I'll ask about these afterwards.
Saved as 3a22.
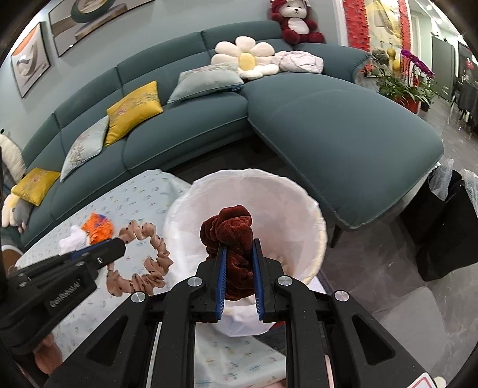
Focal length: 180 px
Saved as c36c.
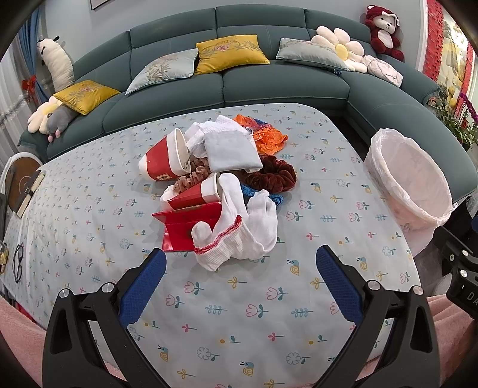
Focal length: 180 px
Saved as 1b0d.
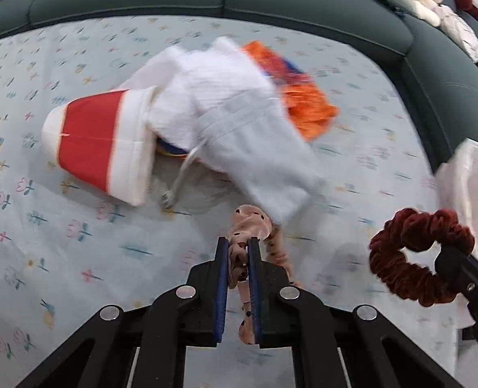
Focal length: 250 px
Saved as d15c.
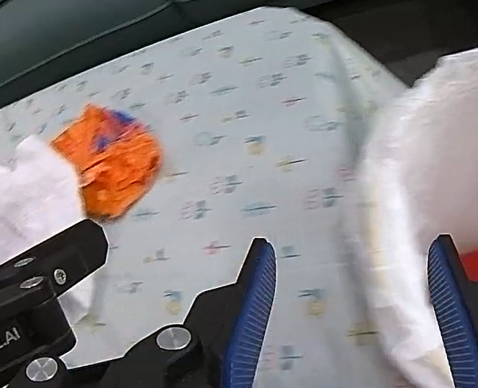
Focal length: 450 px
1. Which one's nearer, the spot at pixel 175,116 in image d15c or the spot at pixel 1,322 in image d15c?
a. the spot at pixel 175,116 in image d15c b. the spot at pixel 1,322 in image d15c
b
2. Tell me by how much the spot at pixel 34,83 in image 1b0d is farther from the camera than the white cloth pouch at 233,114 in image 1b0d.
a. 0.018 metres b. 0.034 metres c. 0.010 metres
b
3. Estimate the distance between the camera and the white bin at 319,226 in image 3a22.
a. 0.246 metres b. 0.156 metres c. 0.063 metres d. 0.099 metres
a
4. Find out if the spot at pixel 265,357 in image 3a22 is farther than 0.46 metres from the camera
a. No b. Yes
a
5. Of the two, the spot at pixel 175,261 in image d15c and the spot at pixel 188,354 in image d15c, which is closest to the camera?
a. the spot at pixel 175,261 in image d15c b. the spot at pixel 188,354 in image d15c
b
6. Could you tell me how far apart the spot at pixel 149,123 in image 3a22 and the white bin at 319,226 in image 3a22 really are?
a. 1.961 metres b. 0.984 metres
b
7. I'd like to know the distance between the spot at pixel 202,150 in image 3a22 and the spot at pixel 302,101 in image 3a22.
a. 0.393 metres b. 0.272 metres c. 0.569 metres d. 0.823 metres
c
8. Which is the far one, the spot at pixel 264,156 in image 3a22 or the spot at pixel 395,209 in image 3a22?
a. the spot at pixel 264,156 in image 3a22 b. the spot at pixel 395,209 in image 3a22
a
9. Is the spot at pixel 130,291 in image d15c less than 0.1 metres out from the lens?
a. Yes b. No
b
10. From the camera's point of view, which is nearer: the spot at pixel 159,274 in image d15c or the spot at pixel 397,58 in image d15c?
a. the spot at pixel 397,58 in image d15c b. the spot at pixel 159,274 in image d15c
b
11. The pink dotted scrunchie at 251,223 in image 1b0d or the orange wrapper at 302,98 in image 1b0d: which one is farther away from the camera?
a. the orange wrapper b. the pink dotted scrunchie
a
